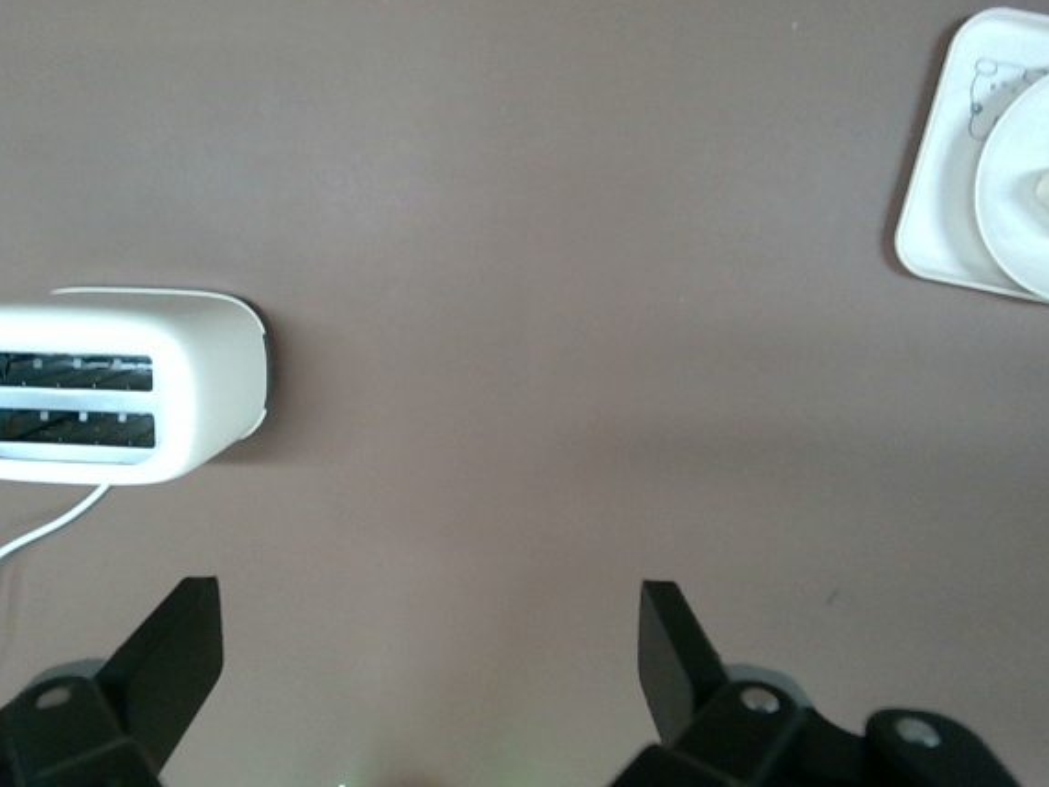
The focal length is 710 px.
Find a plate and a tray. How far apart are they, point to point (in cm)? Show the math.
Plate: at (1016, 227), depth ≈ 59.8 cm
Tray: at (1002, 52), depth ≈ 58.3 cm
Offset in the image plane ≈ 14.4 cm
Depth offset = 59.8 - 58.3 = 1.5 cm
Distance = √(offset in the image plane² + depth offset²) = √(14.4² + 1.5²) = 14.5 cm
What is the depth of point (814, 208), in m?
0.614
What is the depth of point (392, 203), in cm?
63.2
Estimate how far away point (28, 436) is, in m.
0.556
